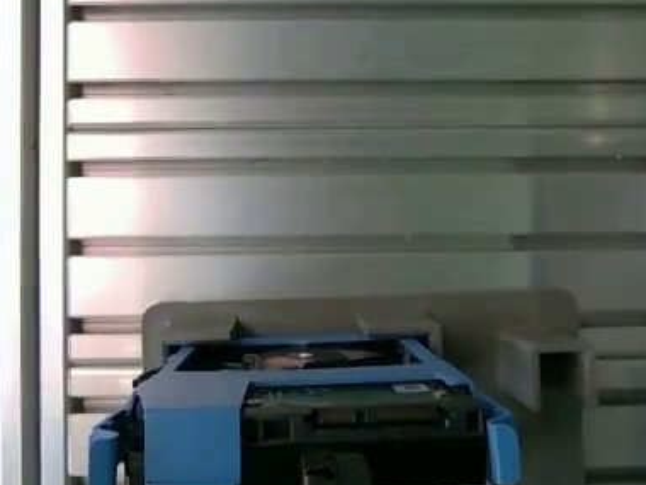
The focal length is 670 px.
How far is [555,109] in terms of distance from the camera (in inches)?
13.66

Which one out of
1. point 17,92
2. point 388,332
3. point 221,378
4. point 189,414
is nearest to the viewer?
point 189,414

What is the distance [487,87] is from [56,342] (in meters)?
0.254

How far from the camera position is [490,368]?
34.0 cm

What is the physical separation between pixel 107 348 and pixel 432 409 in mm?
201

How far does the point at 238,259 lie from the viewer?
1.112 ft

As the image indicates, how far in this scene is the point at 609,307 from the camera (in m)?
0.350

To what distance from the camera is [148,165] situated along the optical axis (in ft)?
1.107

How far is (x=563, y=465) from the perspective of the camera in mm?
345

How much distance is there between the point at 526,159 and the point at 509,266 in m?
0.056

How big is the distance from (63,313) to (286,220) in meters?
0.122

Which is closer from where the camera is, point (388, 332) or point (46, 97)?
point (388, 332)

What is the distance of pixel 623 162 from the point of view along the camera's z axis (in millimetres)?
350

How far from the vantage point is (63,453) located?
33.6cm

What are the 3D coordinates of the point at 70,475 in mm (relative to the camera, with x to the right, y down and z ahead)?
(-128, 118, 339)

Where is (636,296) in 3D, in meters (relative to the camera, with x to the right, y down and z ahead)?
(0.160, 0.028, 0.351)

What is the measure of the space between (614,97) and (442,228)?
11.2cm

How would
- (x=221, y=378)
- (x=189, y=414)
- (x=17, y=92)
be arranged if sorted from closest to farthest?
(x=189, y=414) → (x=221, y=378) → (x=17, y=92)

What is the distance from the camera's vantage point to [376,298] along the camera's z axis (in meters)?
0.342

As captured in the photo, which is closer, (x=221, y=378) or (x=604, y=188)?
(x=221, y=378)

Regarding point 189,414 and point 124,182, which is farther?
point 124,182

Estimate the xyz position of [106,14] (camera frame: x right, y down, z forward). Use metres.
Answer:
(-0.111, -0.117, 0.335)

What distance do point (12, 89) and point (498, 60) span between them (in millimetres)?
249
